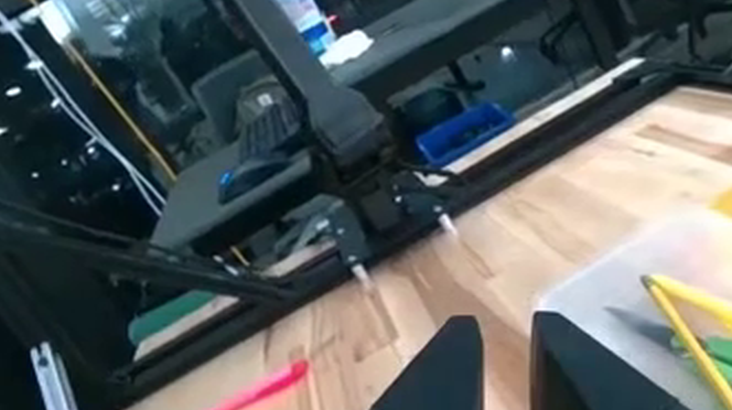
<question>Would lining up on the box at (695, 247) mean heading right? (yes/no)</question>
<answer>Yes</answer>
<question>Given the gripper's current pointing direction, how far ahead of the fingertips is the box at (695, 247) (m)? Just the number.</question>
<answer>0.349</answer>
